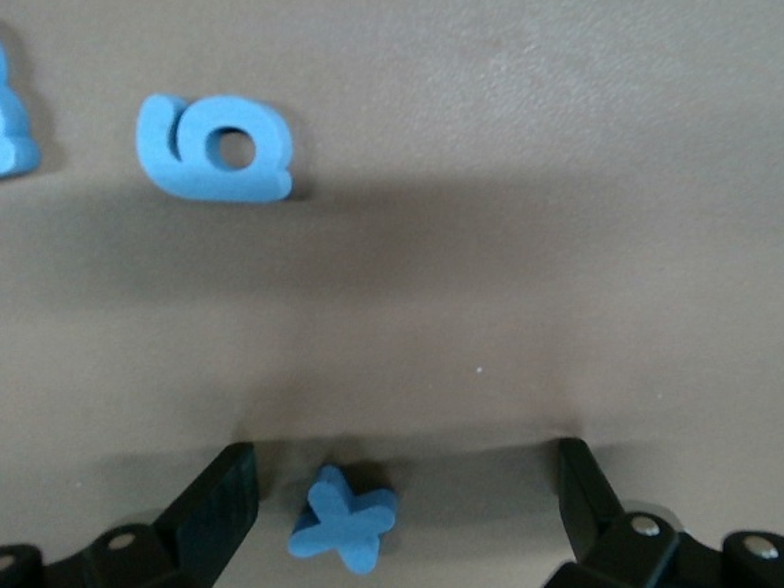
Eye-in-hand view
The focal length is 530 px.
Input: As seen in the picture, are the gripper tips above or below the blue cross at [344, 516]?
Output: above
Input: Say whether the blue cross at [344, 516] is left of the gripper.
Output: yes
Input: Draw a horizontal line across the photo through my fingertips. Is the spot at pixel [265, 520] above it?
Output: no
